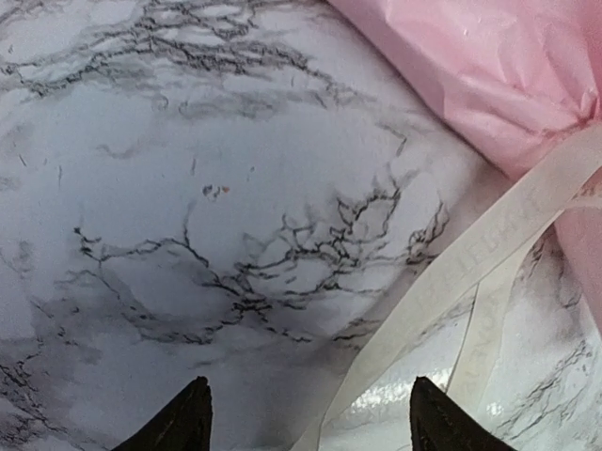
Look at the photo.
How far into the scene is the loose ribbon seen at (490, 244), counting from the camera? 5.0 inches
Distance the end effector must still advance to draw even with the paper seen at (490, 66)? 3.0 inches
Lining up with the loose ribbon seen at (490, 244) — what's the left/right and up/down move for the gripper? 3.2 inches to the right, 1.1 inches up
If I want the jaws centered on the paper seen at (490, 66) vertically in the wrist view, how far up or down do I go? 4.3 inches up
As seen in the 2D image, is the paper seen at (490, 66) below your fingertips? no
